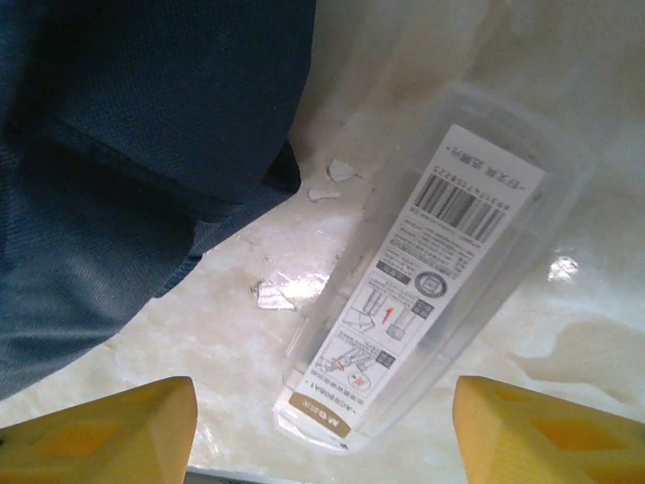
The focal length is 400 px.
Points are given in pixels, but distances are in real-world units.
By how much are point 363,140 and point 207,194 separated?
0.048 m

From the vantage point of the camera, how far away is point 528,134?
103mm

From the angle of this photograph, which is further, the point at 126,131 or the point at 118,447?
the point at 126,131

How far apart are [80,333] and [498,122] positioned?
125 millimetres

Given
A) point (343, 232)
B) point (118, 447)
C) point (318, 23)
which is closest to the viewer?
point (118, 447)

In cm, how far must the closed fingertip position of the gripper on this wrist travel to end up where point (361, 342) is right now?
3.5

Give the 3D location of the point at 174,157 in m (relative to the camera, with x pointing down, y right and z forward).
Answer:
(-0.020, -0.033, 0.089)

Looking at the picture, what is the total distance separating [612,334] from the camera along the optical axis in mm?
115

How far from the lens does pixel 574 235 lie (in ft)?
0.354

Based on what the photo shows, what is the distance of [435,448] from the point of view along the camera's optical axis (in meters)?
0.153

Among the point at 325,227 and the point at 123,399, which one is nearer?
the point at 123,399

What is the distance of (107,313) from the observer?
102 mm

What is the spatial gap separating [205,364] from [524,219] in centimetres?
14.2

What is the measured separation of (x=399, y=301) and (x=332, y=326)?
0.081ft

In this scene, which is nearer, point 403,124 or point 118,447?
point 118,447

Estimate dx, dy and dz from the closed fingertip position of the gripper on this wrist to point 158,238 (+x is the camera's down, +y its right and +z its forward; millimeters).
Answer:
(-37, -40, 2)

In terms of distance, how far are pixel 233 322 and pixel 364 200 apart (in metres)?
0.077

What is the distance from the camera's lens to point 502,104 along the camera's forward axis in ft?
0.335

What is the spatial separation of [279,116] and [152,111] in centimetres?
3.2

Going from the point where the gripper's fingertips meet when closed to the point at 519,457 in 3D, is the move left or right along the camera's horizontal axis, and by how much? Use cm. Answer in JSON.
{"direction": "right", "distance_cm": 3.2}

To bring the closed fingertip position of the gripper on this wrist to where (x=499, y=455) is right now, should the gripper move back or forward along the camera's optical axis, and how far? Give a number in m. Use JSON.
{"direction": "back", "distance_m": 0.021}

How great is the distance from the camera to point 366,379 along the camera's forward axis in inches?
5.20

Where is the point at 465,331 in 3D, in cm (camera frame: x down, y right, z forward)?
(2.7, 4.5, 12.5)

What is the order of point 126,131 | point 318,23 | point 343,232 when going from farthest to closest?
point 343,232
point 318,23
point 126,131

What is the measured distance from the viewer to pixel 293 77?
99 mm

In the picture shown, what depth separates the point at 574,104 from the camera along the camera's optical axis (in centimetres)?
9.7

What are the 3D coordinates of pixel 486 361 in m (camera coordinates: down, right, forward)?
(0.038, 0.055, 0.132)
